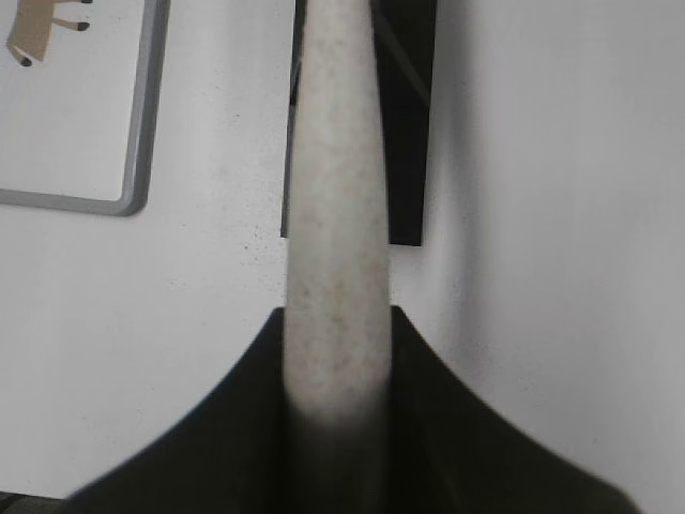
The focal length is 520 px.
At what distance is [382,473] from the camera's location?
0.09 meters

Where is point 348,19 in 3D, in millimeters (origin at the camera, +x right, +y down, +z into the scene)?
(1, -40, 98)

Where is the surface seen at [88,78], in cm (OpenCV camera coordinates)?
(-14.5, -8.9, 29.9)

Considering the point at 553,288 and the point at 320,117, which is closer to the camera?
the point at 320,117

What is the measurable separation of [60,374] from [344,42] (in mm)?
288

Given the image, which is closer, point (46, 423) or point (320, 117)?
point (320, 117)

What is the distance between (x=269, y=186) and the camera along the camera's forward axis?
0.30m

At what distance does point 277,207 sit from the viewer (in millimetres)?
297

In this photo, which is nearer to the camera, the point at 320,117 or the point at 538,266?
the point at 320,117

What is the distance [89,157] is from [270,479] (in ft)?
0.90

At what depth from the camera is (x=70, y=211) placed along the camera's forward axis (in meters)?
0.30

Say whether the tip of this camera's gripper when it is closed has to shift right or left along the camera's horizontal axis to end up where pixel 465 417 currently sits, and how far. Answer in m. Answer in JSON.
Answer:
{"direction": "right", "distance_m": 0.018}

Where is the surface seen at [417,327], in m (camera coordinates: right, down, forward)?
(0.041, 0.050, 0.291)

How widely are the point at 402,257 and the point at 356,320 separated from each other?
0.683 ft

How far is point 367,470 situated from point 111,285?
25.7 cm

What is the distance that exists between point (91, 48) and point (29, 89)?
0.141 ft

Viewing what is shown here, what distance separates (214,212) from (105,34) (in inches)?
4.61

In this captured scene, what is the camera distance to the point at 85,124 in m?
0.30

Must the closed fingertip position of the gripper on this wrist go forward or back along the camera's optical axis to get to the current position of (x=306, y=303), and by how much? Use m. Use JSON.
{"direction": "back", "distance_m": 0.034}

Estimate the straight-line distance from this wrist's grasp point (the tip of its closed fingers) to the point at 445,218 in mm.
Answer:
182

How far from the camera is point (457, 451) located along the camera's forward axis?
0.219 ft

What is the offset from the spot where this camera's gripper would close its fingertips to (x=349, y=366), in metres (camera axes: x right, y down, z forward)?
(0.002, -0.005, -0.036)

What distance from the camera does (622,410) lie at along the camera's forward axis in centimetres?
28.4

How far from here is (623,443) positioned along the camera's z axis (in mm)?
284

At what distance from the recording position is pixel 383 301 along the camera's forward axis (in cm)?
9.1
